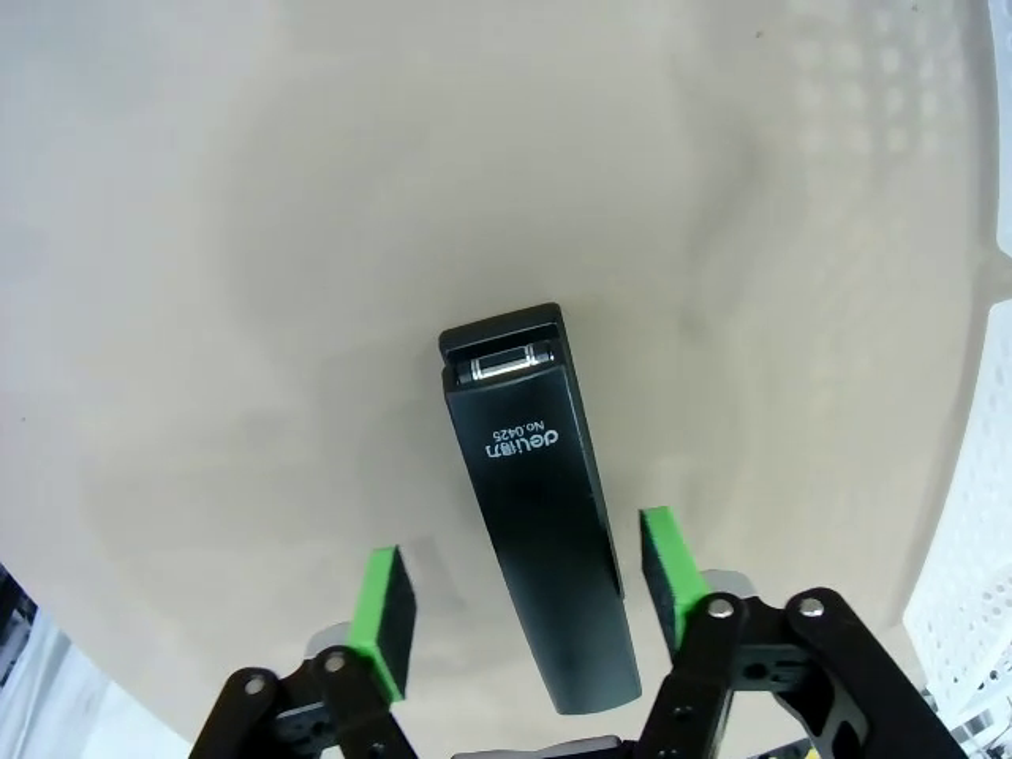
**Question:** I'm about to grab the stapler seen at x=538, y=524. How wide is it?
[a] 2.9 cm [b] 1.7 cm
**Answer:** [a]

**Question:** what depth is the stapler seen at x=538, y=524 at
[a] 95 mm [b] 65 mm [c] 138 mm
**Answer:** [c]

